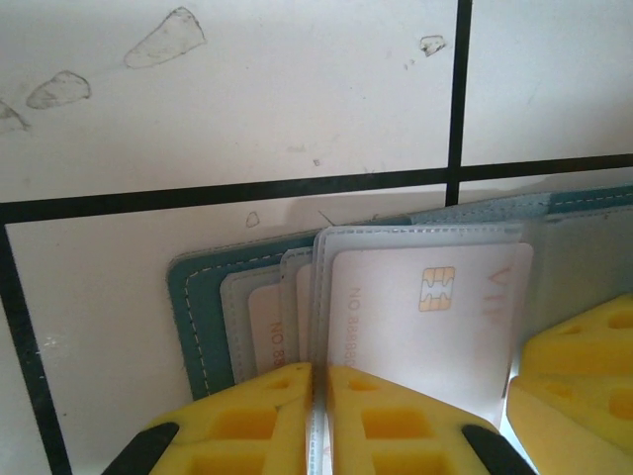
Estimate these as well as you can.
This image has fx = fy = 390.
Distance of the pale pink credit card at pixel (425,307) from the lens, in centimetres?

10 cm

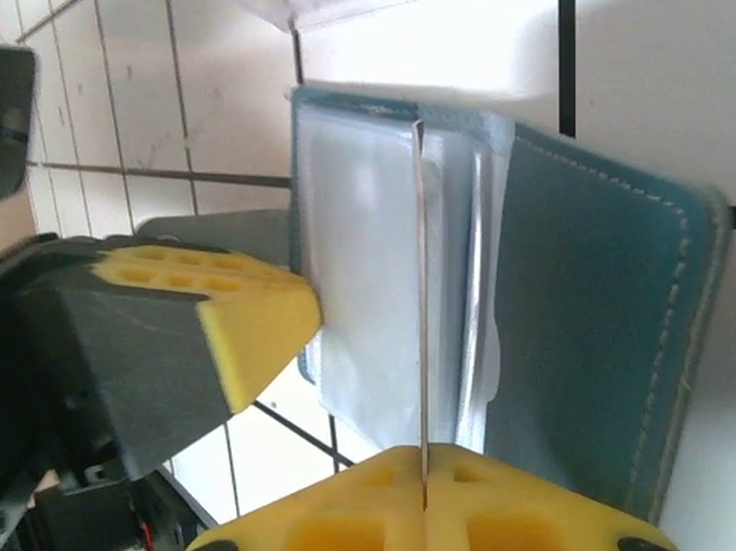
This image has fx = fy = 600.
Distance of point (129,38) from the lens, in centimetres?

30 cm

